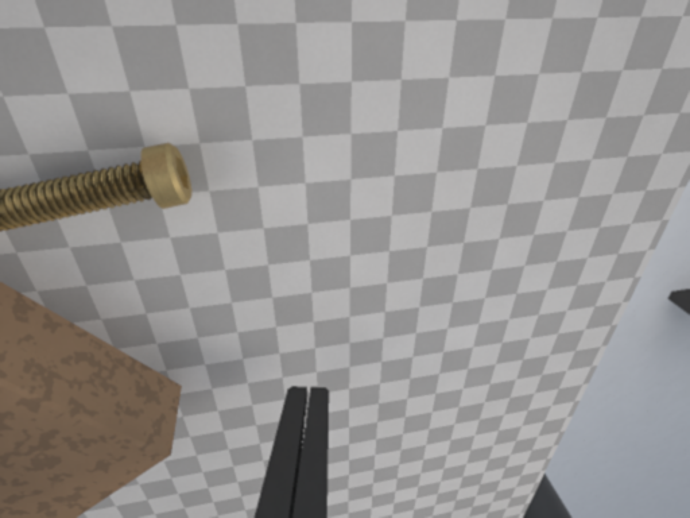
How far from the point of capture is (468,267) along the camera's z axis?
121mm

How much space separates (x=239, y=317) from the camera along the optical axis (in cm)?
11.4

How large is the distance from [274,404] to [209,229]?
0.223ft

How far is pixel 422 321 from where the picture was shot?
12.9 centimetres

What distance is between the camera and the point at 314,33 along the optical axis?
80 millimetres

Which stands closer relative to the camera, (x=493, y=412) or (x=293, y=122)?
(x=293, y=122)

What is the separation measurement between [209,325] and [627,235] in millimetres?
127

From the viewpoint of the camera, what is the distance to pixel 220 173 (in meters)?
0.091

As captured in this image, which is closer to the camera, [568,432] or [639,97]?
[639,97]

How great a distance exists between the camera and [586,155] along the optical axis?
0.108 meters

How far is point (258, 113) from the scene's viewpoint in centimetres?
8.6

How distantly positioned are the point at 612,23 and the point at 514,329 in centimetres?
9.1

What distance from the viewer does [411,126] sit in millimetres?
94

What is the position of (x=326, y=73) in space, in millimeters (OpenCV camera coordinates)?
(-4, -38, 84)

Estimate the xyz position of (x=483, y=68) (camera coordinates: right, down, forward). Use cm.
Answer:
(3.0, -4.2, 9.0)

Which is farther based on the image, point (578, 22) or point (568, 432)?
point (568, 432)

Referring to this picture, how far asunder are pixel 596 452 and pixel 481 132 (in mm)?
2797

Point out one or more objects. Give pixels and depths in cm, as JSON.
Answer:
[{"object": "bolt", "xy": [100, 189], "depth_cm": 7.9}, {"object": "box", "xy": [73, 414], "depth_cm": 9.0}]
